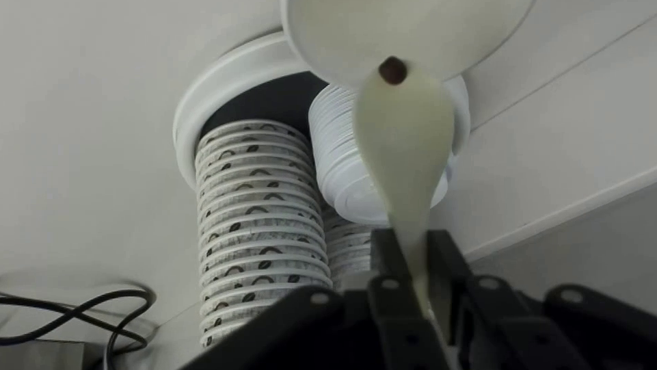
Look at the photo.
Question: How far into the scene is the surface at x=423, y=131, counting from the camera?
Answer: 18.5 cm

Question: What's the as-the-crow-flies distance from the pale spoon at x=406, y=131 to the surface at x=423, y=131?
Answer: 0.6 cm

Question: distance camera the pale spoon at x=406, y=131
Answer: 18.4 cm

